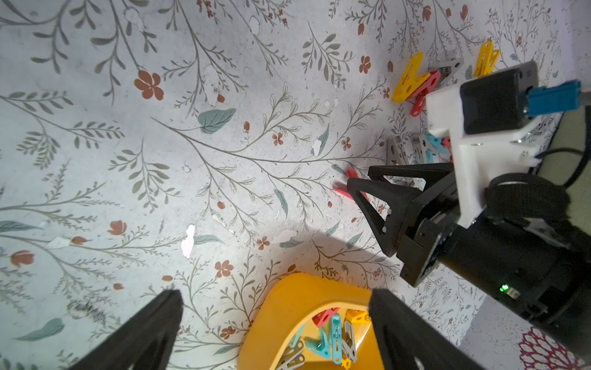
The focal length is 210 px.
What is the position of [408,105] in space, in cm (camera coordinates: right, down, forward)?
(16.0, -9.2, 26.0)

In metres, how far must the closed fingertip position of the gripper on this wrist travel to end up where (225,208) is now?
0.11

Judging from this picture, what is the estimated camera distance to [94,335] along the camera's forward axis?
0.557 feet

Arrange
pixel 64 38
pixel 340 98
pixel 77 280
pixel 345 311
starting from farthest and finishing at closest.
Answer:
pixel 345 311, pixel 340 98, pixel 77 280, pixel 64 38

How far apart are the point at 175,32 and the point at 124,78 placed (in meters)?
0.04

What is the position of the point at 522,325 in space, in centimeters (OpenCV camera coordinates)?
(63.5, 34.7, 54.2)

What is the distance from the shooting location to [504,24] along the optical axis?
30.7 centimetres

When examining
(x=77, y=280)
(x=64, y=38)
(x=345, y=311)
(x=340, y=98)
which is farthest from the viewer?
(x=345, y=311)

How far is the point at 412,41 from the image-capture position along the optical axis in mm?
238

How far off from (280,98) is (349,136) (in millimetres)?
92

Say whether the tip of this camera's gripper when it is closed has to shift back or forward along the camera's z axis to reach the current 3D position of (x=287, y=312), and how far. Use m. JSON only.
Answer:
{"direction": "forward", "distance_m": 0.098}

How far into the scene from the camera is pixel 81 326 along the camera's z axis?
0.539 feet

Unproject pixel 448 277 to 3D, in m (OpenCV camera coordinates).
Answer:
(0.361, 0.189, 0.443)

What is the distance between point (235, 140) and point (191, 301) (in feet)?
0.48

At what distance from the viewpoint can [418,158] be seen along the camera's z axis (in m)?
0.29

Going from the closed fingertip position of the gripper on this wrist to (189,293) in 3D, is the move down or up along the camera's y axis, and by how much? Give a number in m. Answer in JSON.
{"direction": "down", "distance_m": 0.046}

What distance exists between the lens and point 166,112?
0.15 m

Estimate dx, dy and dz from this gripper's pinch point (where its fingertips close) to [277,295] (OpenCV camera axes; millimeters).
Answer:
(-4, 60, 122)

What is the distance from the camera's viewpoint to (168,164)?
15.9 cm

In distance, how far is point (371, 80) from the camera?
0.23m

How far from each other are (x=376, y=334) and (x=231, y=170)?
0.479ft

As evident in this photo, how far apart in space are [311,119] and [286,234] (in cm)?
11.6

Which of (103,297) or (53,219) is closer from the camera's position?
(53,219)

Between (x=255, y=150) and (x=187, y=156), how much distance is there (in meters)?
0.06

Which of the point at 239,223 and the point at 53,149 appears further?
the point at 239,223

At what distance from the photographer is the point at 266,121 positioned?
18.6cm

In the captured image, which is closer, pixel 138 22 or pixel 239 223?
pixel 138 22
